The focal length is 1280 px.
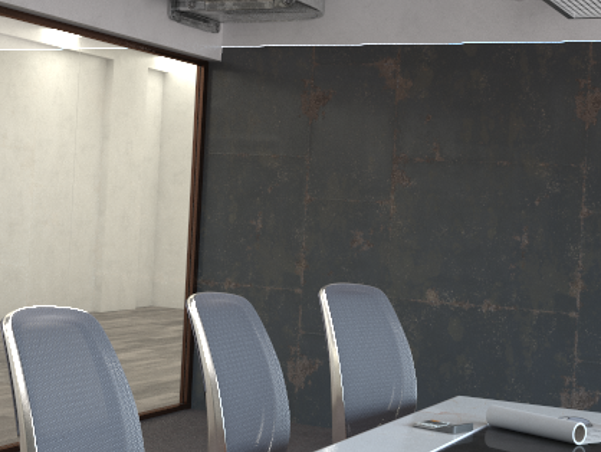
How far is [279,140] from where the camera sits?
8.70 m

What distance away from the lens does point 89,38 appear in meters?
7.52

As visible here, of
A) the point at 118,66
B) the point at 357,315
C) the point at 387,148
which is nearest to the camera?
the point at 357,315

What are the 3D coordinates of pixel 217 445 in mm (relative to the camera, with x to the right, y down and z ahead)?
(-244, 643, 3752)

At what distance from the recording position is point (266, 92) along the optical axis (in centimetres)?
874

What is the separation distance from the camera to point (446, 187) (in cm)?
824

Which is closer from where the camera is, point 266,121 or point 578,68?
point 578,68

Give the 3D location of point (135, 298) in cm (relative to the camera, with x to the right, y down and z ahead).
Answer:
(-107, 47, 821)

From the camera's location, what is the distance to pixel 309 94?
8610 mm

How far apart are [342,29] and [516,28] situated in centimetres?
115

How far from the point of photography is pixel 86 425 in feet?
10.2

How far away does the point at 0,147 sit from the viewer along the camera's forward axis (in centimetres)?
677

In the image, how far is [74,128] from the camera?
24.3ft

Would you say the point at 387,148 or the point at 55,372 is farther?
the point at 387,148

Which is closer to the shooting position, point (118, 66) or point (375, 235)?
point (118, 66)

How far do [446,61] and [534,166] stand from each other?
2.87 feet

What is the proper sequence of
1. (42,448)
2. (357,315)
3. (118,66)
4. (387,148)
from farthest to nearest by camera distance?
1. (387,148)
2. (118,66)
3. (357,315)
4. (42,448)

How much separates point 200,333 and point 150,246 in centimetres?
459

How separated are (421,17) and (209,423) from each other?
16.5 ft

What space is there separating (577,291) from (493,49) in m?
1.58

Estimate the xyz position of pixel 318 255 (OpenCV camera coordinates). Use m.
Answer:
(0.11, 0.20, 8.58)

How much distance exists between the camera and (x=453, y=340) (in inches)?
324

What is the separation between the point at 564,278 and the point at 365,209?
1333 mm
